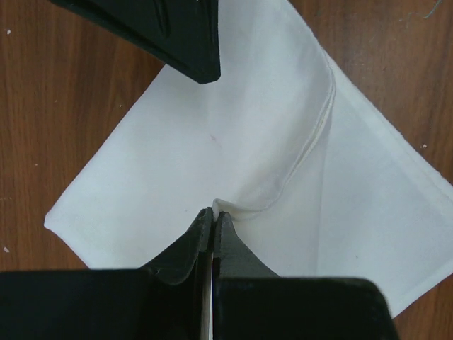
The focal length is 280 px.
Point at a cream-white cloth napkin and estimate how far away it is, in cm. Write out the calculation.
Location: (279, 144)
Edges: (142, 95), (399, 312)
Size in the image = sqrt((399 - 142)^2 + (312 - 95)^2) = 336 px
Actual size ≈ 25.2 cm
Depth = focal length * actual size / size in the image = 280 * 25.2 / 336 = 21.0 cm
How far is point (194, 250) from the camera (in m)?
0.091
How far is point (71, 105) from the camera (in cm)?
22.4
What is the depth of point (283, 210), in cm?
20.5
